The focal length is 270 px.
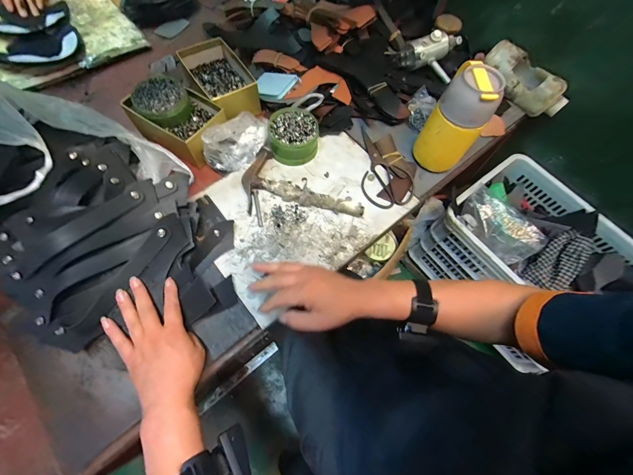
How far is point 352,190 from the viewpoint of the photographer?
561 mm

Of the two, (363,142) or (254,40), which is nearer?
(363,142)

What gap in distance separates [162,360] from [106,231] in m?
0.205

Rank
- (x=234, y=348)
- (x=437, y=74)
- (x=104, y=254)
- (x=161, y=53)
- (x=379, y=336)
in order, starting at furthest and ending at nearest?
(x=161, y=53), (x=437, y=74), (x=379, y=336), (x=234, y=348), (x=104, y=254)

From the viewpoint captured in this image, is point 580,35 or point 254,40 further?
point 254,40

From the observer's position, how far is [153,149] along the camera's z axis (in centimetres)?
51.8

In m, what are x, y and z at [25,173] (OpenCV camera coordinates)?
(-0.449, -0.099, 0.422)

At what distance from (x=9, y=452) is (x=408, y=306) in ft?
1.913

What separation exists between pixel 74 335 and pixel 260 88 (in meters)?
0.600

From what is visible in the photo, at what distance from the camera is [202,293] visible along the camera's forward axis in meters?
0.427

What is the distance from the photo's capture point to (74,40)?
26.01 inches

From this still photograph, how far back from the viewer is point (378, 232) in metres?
0.526

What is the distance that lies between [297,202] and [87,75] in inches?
24.50

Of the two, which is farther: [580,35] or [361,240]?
[580,35]

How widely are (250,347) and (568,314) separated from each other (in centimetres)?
80.5

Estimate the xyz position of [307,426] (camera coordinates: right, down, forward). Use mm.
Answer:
(-16, 346, 503)

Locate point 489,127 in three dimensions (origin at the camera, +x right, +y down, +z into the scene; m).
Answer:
(0.399, -0.255, 0.632)

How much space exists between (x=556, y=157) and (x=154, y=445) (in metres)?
1.079

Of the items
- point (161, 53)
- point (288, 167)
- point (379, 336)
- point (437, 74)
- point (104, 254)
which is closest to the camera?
point (104, 254)

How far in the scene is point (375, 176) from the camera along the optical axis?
0.576 meters

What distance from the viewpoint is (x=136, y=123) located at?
58.3 centimetres

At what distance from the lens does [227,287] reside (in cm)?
45.9

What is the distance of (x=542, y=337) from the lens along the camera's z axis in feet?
0.971
